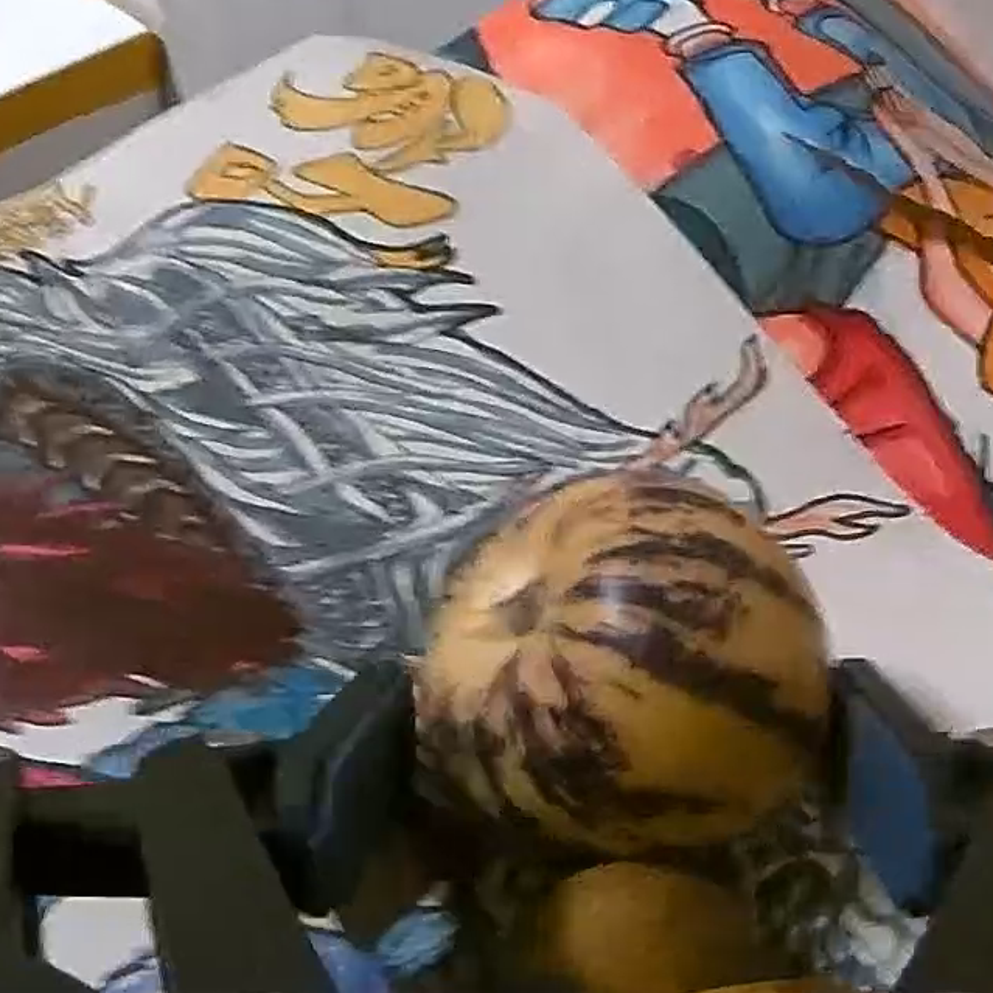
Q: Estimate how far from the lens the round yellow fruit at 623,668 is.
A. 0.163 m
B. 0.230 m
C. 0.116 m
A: C
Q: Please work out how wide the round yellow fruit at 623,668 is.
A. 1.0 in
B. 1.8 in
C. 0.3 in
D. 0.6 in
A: B
